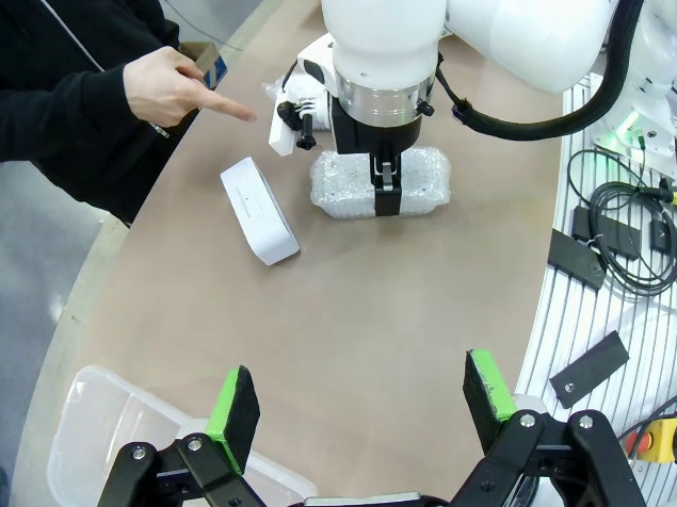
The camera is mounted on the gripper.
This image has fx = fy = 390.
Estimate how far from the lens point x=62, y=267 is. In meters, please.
About 1.61 m.
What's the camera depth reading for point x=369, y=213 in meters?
About 0.50 m.
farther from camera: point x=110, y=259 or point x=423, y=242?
Point x=110, y=259.
